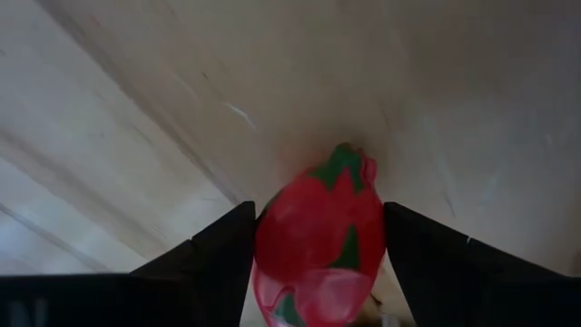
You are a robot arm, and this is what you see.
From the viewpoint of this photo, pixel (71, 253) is 7.9 inches away.
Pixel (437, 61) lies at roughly 3.4 inches from the camera.
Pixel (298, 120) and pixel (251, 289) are 5.2 inches apart.
